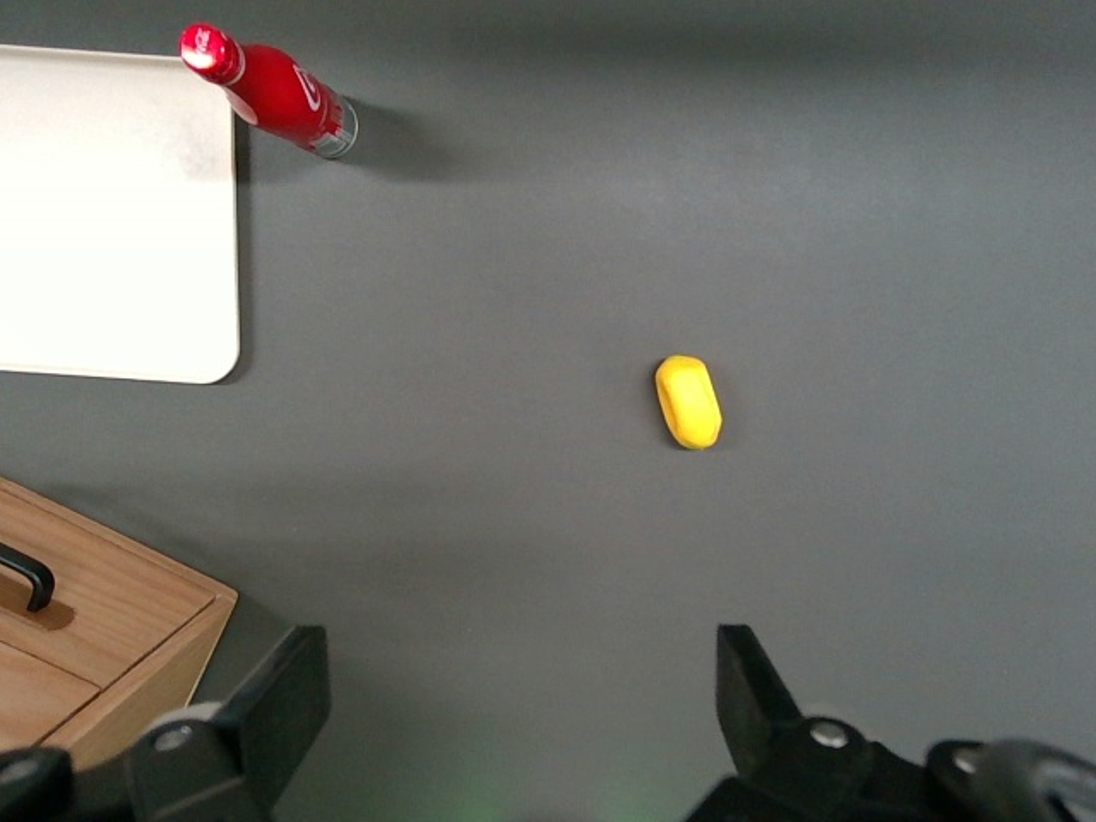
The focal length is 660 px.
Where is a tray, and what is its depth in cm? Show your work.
Pixel: (103, 240)
Edge pixels: (119, 53), (119, 377)
Apparent size = 377 - 53 = 324 px
Real size ~ 27.0 cm
Depth = focal length * real size / apparent size = 660 * 27.0 / 324 = 55.0 cm
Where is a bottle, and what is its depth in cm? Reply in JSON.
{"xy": [271, 95], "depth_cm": 42.0}
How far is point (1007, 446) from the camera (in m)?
0.591
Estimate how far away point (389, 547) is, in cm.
61.4
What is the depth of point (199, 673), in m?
0.606
